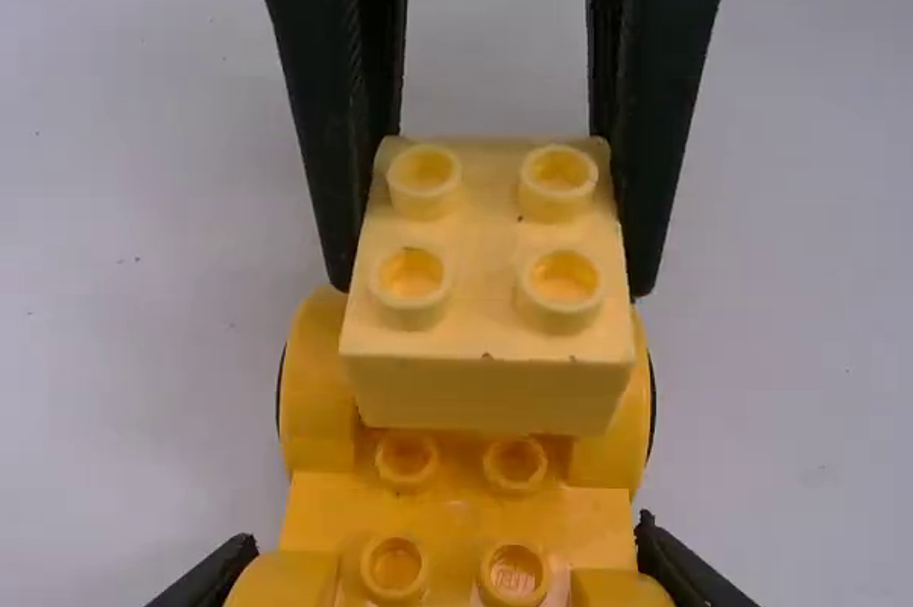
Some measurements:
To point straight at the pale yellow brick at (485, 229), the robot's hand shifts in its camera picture up.
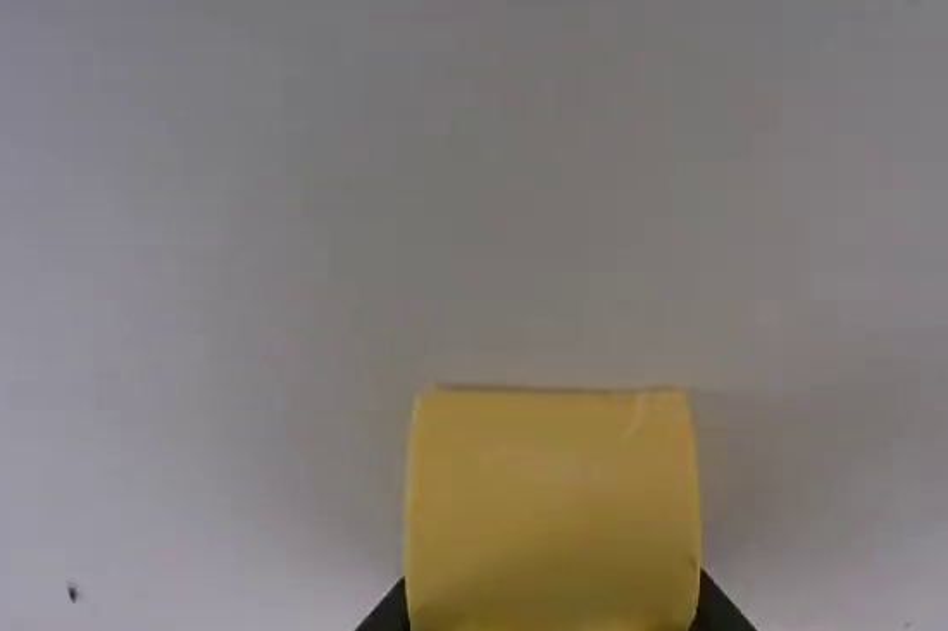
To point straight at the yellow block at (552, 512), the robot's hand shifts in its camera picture up.
